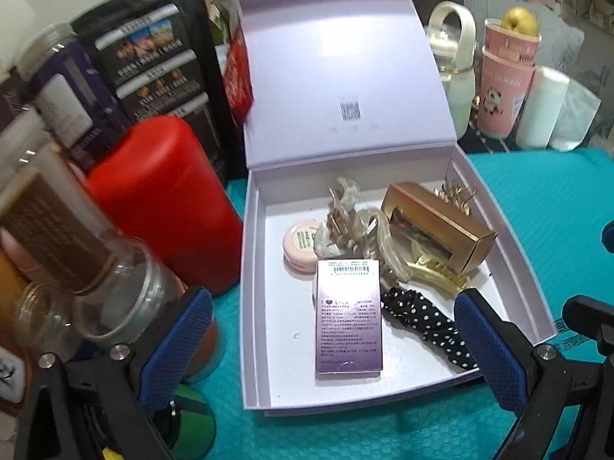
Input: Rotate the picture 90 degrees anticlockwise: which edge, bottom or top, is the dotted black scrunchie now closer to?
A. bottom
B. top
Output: B
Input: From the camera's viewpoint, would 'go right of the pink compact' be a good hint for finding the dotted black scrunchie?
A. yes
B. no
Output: A
